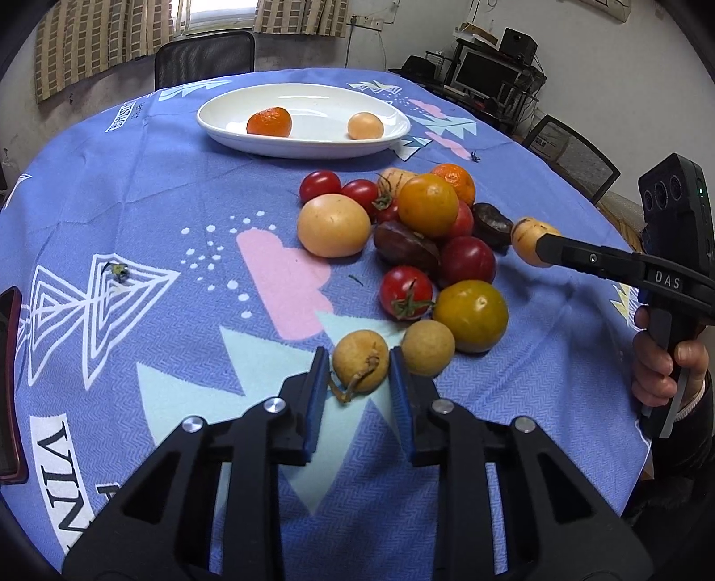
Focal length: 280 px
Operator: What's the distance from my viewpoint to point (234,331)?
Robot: About 12.9 cm.
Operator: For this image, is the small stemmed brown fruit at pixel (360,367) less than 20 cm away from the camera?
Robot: Yes.
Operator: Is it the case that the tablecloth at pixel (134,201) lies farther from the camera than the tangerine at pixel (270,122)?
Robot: No.
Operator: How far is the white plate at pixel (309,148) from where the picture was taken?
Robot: About 20.6 cm.
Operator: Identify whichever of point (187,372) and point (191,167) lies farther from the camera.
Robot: Point (191,167).
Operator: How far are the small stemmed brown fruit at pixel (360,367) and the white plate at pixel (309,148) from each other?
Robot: About 18.0 cm.
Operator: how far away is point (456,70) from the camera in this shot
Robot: About 137.7 cm.
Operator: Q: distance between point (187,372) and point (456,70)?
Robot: About 211.9 cm.
